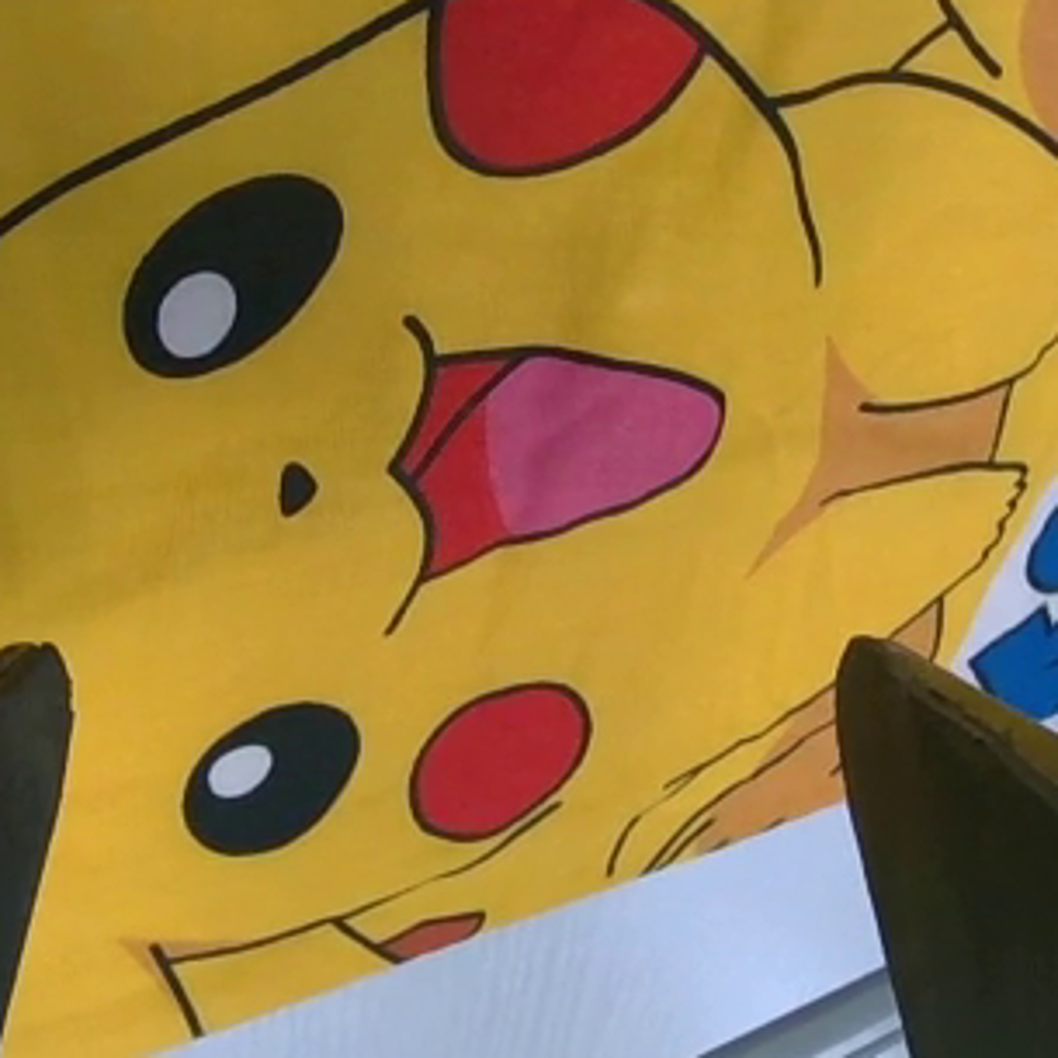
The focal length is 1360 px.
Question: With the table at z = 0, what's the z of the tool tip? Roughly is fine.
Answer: around 0.05 m

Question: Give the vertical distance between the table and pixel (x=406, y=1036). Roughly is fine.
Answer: around 0.00 m

